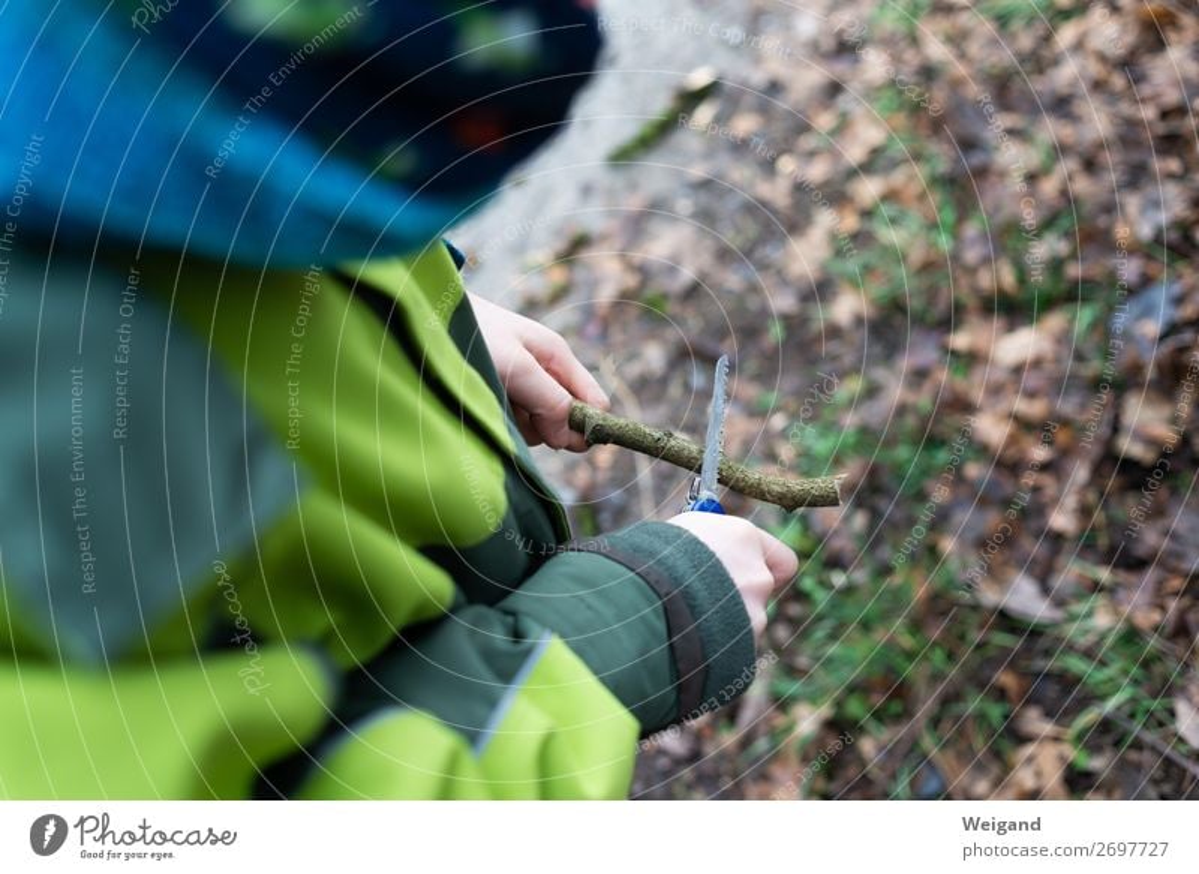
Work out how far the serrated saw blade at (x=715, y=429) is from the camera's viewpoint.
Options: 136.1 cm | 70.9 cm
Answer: 70.9 cm
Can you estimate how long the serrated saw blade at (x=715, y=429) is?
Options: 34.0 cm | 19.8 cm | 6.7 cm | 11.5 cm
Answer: 6.7 cm
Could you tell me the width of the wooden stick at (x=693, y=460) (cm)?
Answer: 1.2 cm
